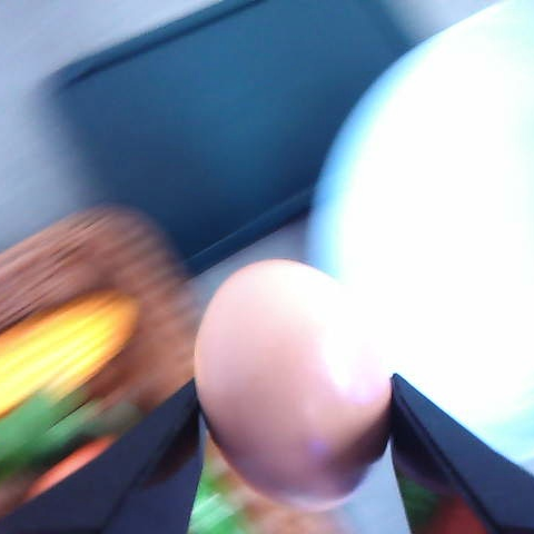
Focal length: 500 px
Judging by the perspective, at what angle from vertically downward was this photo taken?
About 16°.
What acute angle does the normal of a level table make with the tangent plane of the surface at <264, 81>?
About 89°.
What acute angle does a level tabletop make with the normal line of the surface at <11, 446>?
About 50°.
